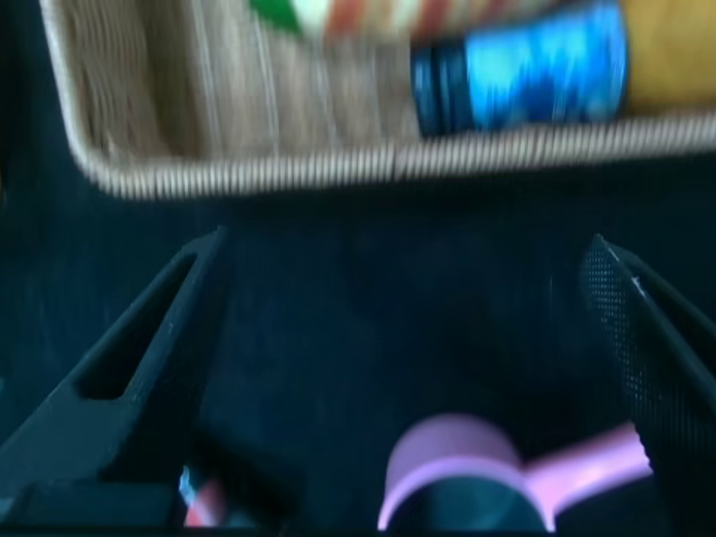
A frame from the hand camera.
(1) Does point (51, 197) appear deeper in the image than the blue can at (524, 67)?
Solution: Yep.
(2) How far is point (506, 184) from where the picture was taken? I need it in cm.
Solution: Roughly 25.2cm from the viewpoint.
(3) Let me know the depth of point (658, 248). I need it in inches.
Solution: Somewhere near 9.9in.
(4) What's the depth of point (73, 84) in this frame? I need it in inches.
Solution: I'd say 7.8in.
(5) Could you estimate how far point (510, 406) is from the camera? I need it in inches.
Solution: It's roughly 10.9in from the lens.
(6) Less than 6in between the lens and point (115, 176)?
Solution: Nope.
